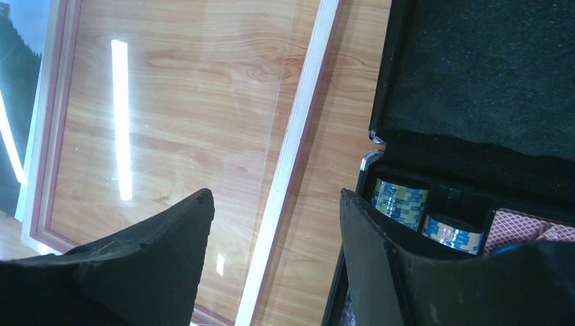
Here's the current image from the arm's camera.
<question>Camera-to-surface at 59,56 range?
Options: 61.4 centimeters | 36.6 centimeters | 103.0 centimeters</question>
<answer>36.6 centimeters</answer>
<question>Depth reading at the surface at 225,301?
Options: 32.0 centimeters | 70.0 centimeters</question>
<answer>32.0 centimeters</answer>
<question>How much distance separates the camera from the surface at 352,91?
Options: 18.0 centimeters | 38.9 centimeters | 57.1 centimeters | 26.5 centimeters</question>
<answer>26.5 centimeters</answer>
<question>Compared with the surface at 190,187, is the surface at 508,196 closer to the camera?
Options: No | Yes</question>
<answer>Yes</answer>
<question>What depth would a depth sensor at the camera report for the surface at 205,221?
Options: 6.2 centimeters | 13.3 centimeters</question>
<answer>13.3 centimeters</answer>
